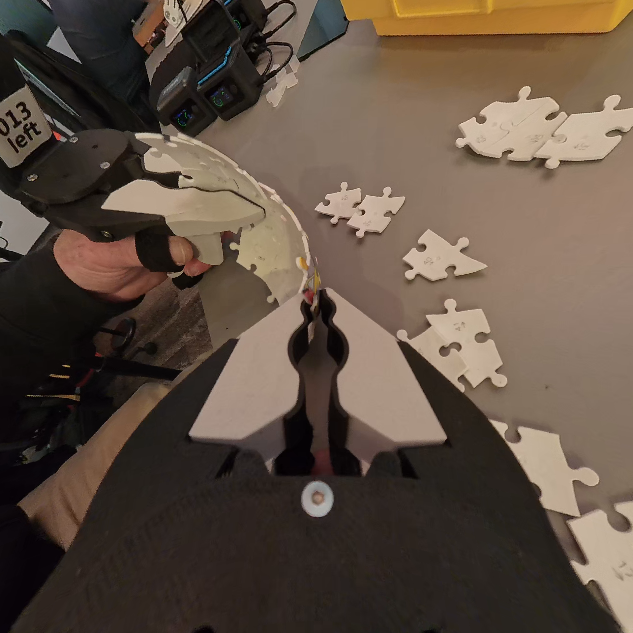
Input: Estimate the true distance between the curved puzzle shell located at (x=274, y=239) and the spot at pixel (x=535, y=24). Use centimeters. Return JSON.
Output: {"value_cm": 20.2}
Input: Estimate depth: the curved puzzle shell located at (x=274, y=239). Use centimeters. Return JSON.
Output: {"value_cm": 17.3}
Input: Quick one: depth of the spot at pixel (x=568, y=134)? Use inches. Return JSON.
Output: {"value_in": 5.3}
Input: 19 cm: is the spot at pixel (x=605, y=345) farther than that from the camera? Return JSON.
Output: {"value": false}
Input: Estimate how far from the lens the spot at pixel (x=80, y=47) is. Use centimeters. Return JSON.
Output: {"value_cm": 117.4}
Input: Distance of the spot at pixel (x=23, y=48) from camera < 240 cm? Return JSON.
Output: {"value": true}
